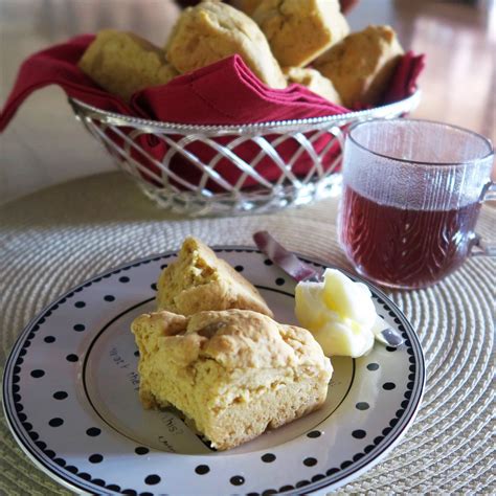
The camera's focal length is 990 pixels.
Prompt: is the basket rim at pixel x=253, y=126 further away than 40cm from cam
Reply YES or NO.
Response: YES

Prompt: Which is closer to where the photo was taken from, the dark red drink at pixel x=405, y=240 or the scone at pixel x=230, y=370?
Response: The scone

Prompt: What's the distance to the wire basket at pixel x=229, y=159 from the camera position? No need to be exact.
Response: About 62cm

Prompt: Of the spot at x=168, y=219 and the spot at x=369, y=217, which lies nearer to the camera?
Response: The spot at x=369, y=217

Prompt: Does the camera see the spot at x=30, y=406 from a shorter distance than the spot at x=102, y=211? Reply YES or NO.
Response: YES

